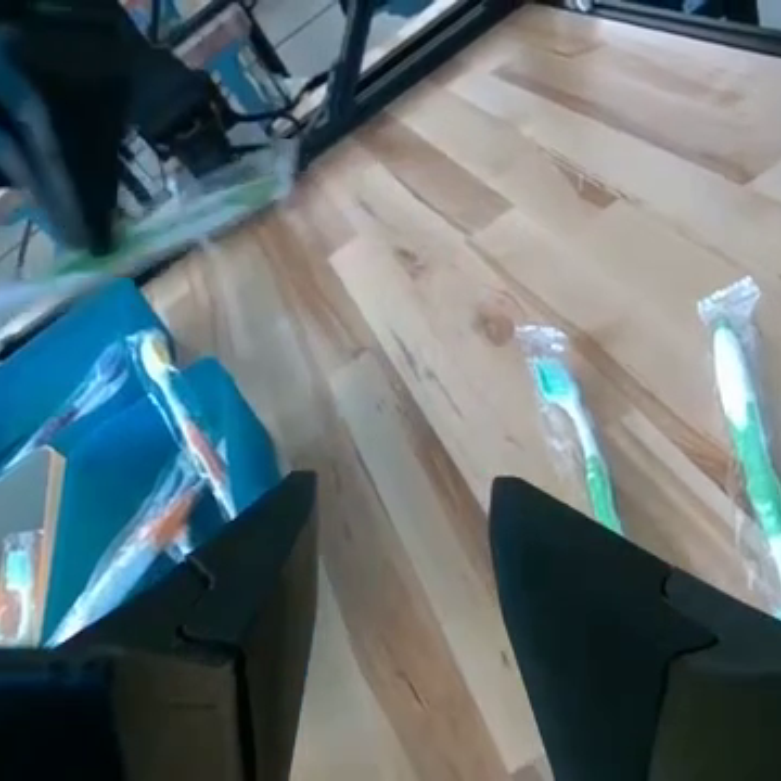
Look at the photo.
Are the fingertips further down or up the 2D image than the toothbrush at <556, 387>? down
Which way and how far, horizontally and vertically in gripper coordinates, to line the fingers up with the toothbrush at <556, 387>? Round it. 10 centimetres right, 6 centimetres down
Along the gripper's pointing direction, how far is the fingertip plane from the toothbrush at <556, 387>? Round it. 25 centimetres
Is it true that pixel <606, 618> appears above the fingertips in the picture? no
